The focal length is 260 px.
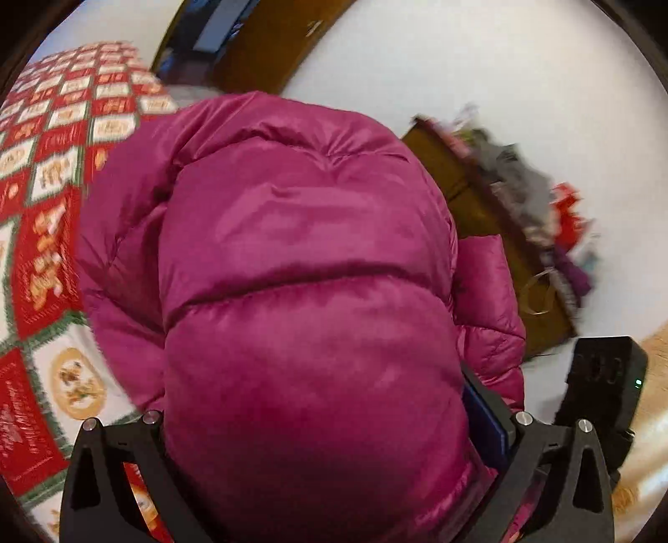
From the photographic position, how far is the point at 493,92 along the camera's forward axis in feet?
2.872

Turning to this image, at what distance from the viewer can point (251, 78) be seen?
1.686 m

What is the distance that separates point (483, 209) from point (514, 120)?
28.90 inches

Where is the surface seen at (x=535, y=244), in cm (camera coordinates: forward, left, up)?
(74.6, -74.9, 15.7)

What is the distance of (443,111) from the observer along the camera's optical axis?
1.164 meters

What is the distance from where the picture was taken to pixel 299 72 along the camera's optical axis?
4.982 ft

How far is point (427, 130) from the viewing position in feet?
2.109

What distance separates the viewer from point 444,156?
661 millimetres

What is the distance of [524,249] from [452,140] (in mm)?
479

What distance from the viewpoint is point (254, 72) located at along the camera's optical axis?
5.429ft

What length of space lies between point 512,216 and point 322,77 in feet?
5.427

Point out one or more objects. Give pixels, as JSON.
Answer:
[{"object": "magenta puffer jacket", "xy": [301, 301]}]

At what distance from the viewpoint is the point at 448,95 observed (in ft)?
3.598

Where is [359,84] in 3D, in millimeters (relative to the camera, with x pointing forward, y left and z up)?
(1357, -156, 1377)
